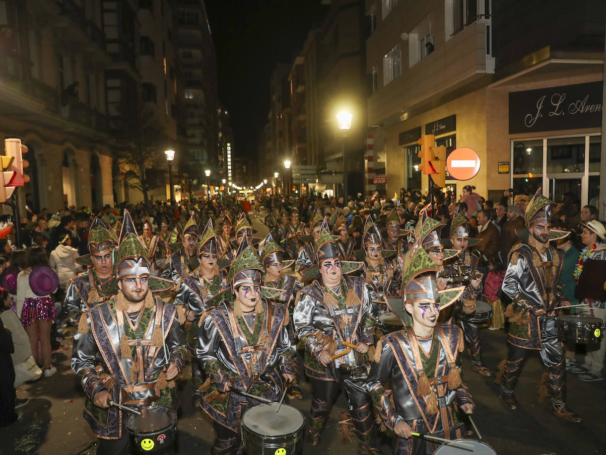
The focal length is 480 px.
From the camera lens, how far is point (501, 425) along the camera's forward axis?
563 cm

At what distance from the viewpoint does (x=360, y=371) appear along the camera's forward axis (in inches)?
181

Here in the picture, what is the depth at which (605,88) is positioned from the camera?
8.37m

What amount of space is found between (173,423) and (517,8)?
14860mm

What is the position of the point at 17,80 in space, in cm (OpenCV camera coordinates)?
(-1006, -517, 1718)

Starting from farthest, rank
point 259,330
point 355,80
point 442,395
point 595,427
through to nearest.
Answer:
point 355,80, point 595,427, point 259,330, point 442,395

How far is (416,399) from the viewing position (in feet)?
11.4

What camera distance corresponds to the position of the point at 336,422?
236 inches

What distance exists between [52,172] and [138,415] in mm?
21689

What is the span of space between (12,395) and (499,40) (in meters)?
14.9

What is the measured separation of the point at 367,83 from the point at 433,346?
35.0 m

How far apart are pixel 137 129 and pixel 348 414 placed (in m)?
29.0

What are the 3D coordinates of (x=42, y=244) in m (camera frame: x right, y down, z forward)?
(-5.18, 0.33, 9.70)

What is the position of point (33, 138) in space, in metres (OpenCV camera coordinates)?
(-11.40, -3.76, 20.64)

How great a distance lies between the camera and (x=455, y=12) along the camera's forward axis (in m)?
17.0

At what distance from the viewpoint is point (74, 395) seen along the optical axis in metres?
7.05

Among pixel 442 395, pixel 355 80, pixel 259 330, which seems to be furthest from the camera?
pixel 355 80

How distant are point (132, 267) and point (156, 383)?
3.20 feet

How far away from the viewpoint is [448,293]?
356 cm

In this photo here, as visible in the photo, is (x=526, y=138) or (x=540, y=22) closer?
(x=540, y=22)

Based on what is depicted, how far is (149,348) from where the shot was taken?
13.4 ft

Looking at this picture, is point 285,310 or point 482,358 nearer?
point 285,310

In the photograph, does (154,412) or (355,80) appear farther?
(355,80)
